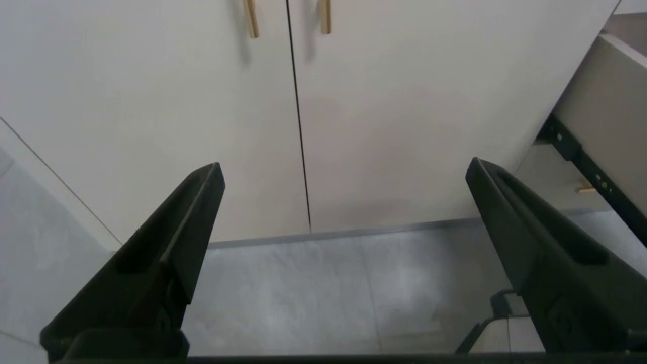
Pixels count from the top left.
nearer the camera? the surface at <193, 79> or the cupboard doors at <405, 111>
The surface at <193, 79>.
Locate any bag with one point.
No bag in view.
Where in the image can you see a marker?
No marker visible.
